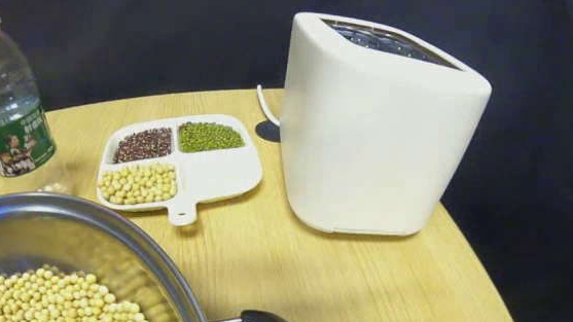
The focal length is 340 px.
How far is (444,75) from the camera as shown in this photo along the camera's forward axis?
20.2 centimetres

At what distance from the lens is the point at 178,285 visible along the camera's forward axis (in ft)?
0.424

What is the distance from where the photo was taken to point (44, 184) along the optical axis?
0.247 metres

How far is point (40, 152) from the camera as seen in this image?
233 millimetres

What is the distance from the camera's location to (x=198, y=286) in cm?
22.0

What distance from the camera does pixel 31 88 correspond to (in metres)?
0.206

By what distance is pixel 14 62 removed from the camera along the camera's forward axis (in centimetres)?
18.4

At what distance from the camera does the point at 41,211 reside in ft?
0.547
